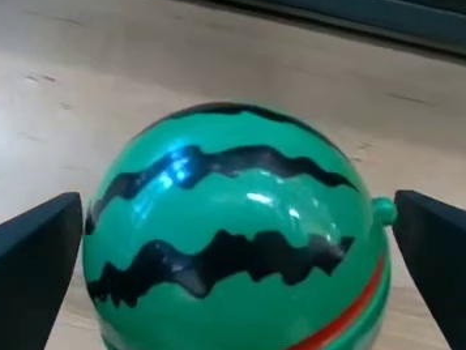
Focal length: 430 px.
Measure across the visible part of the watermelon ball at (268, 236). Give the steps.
True size ≈ 5.4 cm
Edge pixels: (85, 235), (385, 237)
Size in the image = √((385 − 85)² + (237 − 235)²) = 300 px
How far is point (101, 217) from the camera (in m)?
0.075
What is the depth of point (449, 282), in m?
0.086
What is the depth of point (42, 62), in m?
0.126
